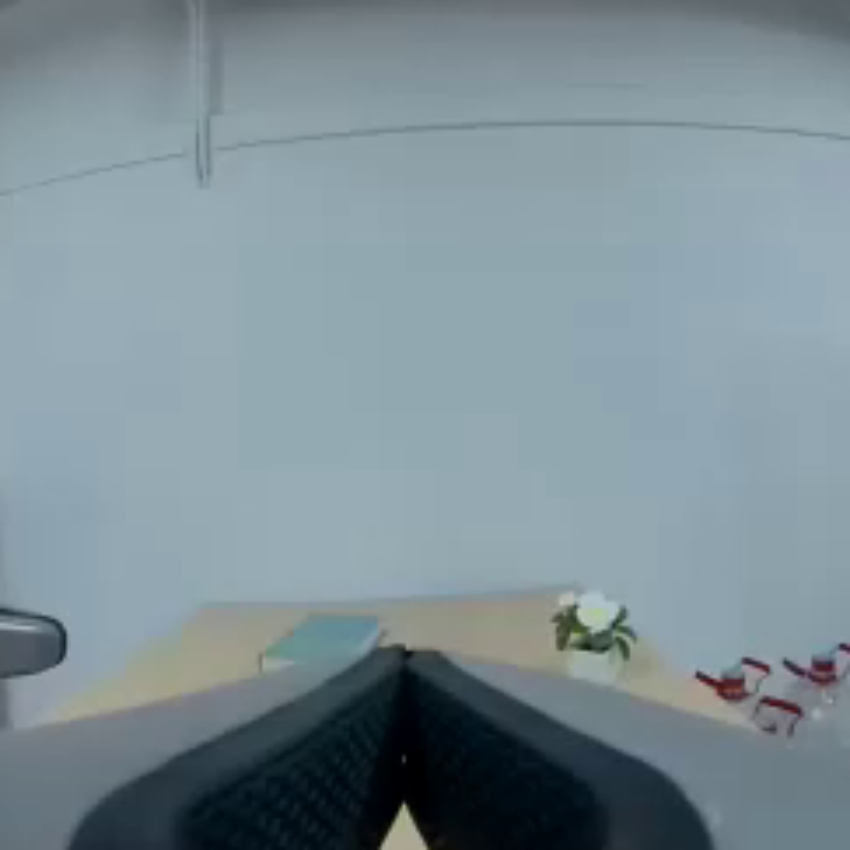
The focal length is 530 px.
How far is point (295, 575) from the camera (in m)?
1.377
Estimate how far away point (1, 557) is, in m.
1.405
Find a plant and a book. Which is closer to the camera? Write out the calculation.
Plant: pixel (589, 620), depth ~ 70.2 cm
Book: pixel (323, 638), depth ~ 93.9 cm
Depths: 70.2 < 93.9
Closer to the camera: plant
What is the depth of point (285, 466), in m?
1.407
